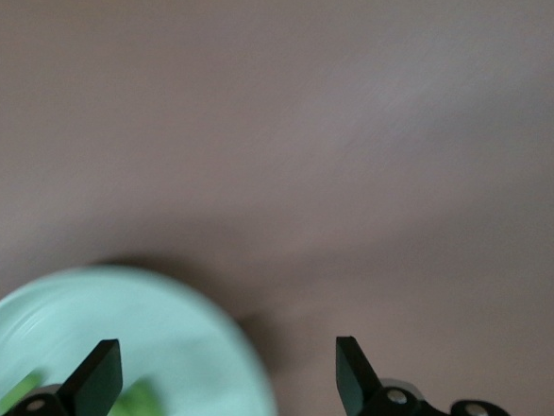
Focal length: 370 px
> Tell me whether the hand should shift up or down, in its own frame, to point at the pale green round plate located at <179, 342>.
down
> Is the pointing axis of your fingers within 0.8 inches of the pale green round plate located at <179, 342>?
nope
